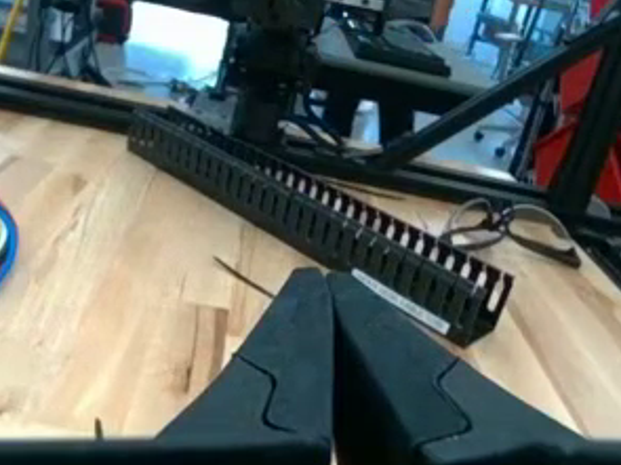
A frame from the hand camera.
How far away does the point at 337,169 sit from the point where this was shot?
I'd estimate 0.776 meters.
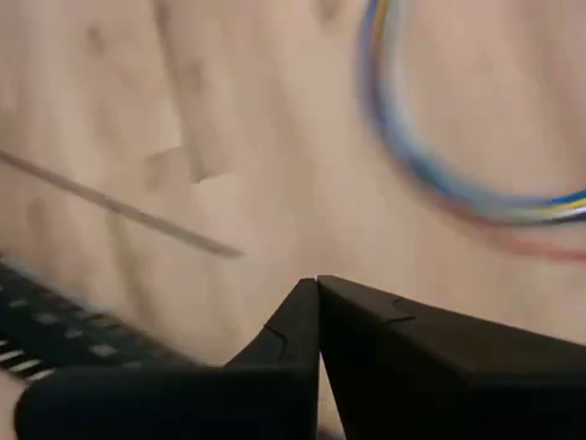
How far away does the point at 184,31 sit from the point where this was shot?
I'd estimate 0.314 meters.
